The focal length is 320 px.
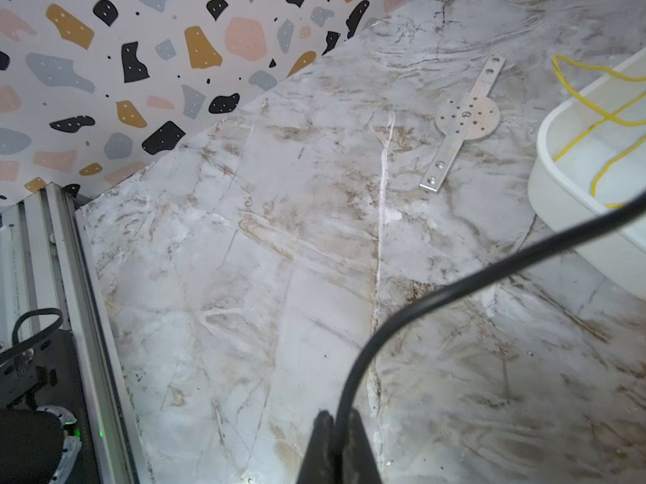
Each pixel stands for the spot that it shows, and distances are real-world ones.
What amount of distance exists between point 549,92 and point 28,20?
0.54 meters

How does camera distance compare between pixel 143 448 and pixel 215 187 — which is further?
pixel 215 187

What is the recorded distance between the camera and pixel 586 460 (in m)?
0.20

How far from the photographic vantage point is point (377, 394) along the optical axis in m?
0.24

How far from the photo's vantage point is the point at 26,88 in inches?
14.54

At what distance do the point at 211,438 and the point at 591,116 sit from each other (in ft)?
1.32

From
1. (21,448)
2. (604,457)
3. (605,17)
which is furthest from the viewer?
(605,17)

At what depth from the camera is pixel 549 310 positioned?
9.43 inches

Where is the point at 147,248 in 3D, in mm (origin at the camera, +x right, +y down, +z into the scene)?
(-188, 7, 355)

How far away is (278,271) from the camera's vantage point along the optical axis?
1.007 ft

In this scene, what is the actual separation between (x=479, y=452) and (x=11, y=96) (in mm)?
547

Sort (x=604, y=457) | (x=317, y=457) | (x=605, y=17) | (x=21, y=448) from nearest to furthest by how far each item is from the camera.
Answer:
(x=317, y=457)
(x=604, y=457)
(x=21, y=448)
(x=605, y=17)

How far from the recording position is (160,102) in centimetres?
44.6

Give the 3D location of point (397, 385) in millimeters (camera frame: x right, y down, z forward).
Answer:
(57, 102, 240)

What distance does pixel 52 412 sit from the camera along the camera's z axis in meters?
0.27

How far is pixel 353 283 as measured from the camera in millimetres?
285

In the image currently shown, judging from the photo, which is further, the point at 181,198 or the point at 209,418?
the point at 181,198

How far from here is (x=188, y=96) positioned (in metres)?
0.46

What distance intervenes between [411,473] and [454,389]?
0.06 m

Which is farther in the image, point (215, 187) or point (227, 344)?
point (215, 187)

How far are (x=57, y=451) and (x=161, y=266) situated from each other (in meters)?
0.16

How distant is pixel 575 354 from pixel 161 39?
1.706 ft

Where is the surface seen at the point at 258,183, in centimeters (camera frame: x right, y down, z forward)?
(-7.1, -6.1, 36.3)
